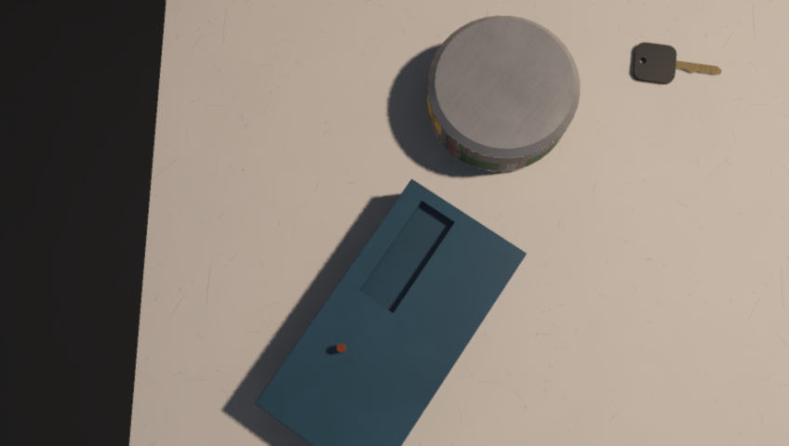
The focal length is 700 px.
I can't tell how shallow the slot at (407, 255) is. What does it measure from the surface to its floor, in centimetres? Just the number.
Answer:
0.6
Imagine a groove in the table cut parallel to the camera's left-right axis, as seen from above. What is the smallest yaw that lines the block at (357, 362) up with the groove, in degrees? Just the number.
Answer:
56
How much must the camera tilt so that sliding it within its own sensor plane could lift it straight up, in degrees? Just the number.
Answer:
78
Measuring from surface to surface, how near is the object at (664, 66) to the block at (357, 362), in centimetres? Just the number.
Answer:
13.4
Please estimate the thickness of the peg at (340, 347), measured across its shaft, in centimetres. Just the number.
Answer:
0.4
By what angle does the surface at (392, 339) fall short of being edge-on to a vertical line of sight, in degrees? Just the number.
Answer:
90
